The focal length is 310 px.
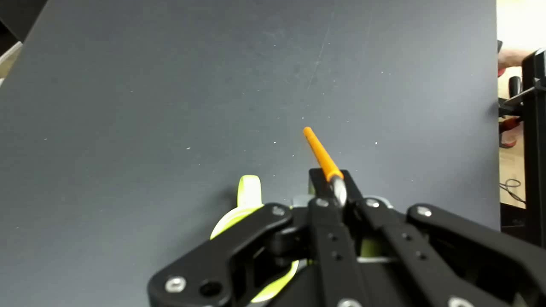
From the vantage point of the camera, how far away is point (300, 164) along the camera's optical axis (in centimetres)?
42.7

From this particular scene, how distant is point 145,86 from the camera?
0.41 meters

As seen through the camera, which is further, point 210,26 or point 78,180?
point 210,26

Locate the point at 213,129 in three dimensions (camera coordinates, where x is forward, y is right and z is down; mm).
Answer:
(416, -82, -34)

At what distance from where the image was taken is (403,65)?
50.4cm

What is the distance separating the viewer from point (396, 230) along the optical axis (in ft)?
0.33

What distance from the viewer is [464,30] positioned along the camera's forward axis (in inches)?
21.58

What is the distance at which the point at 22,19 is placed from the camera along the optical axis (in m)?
0.47

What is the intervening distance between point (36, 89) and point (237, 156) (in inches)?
10.23

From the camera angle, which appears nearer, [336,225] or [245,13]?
[336,225]

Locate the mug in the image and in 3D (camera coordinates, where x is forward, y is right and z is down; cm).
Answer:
(249, 192), at (31.9, -2.6, 3.8)

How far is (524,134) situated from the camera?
517mm

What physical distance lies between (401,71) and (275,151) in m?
0.25

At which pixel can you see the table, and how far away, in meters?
(149, 106), 0.407 meters

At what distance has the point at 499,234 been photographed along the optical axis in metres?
0.11

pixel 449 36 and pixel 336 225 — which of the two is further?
pixel 449 36

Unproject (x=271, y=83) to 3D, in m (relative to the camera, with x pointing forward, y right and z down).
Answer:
(0.452, -0.004, -0.104)

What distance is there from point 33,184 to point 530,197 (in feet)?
2.21

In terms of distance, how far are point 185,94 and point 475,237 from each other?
0.39 m
